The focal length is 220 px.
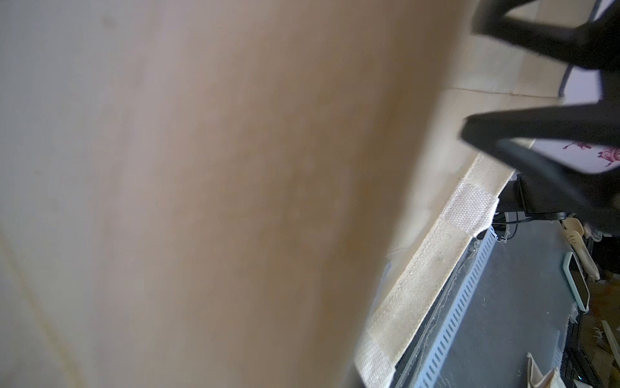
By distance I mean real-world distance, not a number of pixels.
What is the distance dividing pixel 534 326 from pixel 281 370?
0.637m

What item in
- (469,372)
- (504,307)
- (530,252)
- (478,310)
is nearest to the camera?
(469,372)

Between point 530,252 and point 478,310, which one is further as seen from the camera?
point 530,252

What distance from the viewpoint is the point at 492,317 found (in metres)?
0.449

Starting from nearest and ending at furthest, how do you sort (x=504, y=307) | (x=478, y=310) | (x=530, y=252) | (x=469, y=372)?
(x=469, y=372)
(x=478, y=310)
(x=504, y=307)
(x=530, y=252)

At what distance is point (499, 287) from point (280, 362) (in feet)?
1.643

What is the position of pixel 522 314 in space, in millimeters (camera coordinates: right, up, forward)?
(492, -279, 502)

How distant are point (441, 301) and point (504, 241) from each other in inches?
10.63

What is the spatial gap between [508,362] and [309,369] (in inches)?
18.56

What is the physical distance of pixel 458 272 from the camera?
413mm

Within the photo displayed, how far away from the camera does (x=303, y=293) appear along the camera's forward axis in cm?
28.6

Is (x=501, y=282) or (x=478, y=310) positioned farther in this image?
(x=501, y=282)

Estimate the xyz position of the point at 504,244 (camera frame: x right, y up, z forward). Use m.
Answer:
(0.457, -0.128, 0.510)

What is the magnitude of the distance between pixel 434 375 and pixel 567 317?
56.6 cm

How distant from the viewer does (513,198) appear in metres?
0.440

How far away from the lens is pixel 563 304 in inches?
23.52

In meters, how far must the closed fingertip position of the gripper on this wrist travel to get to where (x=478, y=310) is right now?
0.506

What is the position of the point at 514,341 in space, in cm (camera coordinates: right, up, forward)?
(44.5, -31.8, 47.1)

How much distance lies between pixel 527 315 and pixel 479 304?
197 mm

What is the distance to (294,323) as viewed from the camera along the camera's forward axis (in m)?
0.274

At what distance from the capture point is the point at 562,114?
8.3 cm

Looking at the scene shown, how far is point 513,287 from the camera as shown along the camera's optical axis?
50.2 centimetres

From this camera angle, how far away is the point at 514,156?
0.101 m

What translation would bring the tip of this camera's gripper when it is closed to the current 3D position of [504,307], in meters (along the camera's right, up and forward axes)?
(0.422, -0.197, 0.377)
